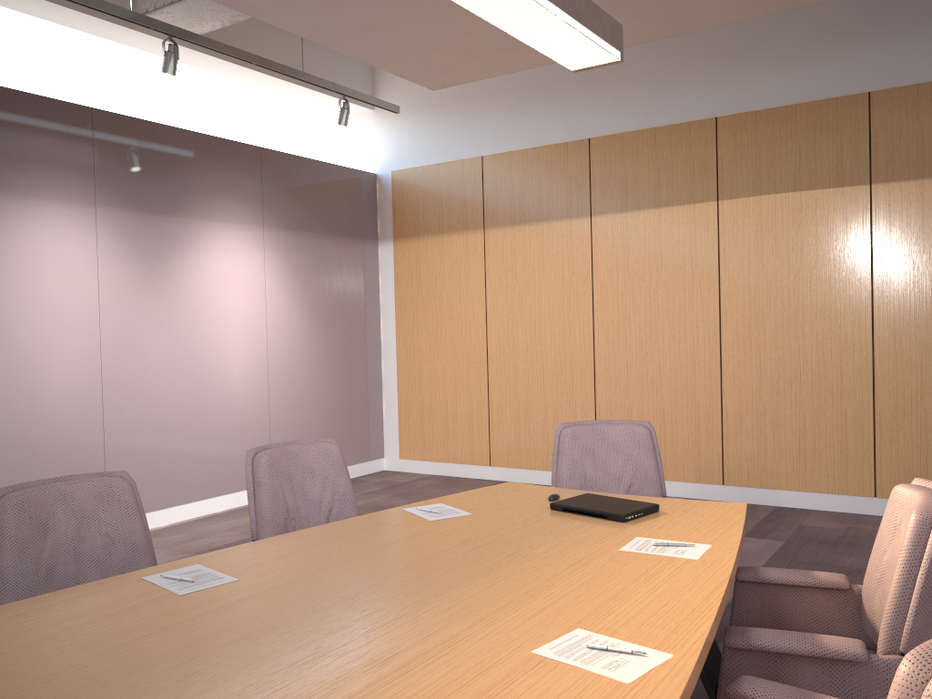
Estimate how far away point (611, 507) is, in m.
2.887
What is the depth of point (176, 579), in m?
2.193
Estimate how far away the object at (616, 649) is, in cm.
163.1
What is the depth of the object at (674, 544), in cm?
240.2
